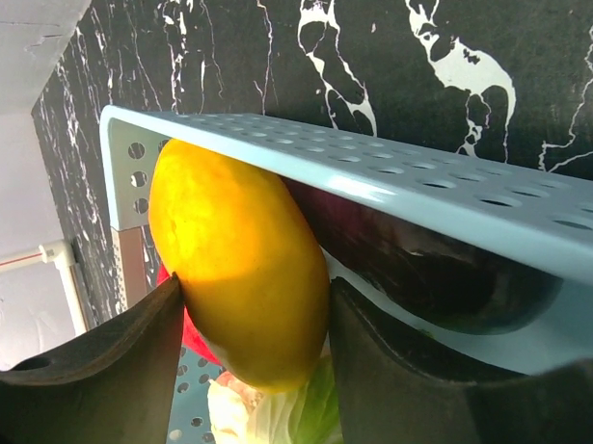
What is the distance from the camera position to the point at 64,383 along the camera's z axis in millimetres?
53

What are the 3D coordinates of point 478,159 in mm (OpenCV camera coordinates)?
(58, -20, 139)

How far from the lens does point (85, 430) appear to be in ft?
0.20

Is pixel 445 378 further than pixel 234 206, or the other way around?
pixel 234 206

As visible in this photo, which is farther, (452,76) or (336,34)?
(336,34)

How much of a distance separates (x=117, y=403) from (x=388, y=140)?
13.1 cm

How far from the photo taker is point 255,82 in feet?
0.76

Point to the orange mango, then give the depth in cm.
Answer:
(243, 255), 12.2 cm

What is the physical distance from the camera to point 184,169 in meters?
0.14

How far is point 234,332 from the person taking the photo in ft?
0.40

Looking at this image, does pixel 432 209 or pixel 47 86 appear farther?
pixel 47 86

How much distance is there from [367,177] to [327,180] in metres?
0.01

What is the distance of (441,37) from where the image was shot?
15.1cm

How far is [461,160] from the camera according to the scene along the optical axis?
13.5 cm

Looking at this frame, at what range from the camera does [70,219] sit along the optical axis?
26.13 inches

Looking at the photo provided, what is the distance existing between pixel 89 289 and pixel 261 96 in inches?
23.43

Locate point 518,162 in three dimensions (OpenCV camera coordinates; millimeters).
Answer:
(72, -19, 142)

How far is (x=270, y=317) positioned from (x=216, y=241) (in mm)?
28
